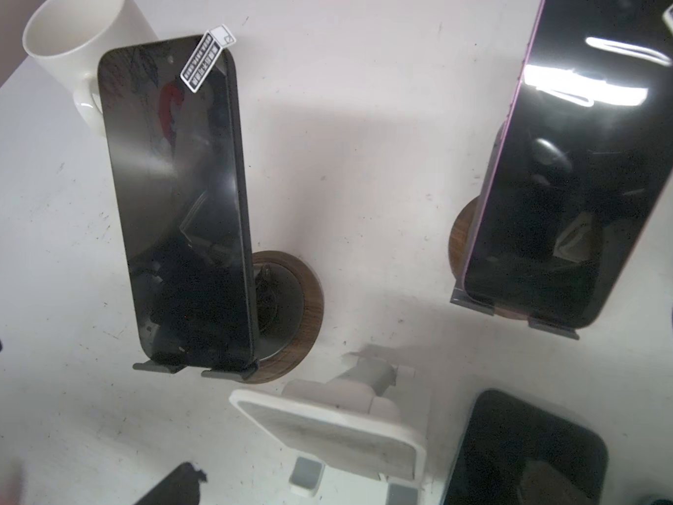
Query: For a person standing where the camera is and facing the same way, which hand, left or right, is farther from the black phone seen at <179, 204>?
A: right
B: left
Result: A: right
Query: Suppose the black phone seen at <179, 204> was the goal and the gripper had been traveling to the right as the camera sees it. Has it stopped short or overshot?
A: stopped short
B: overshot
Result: B: overshot
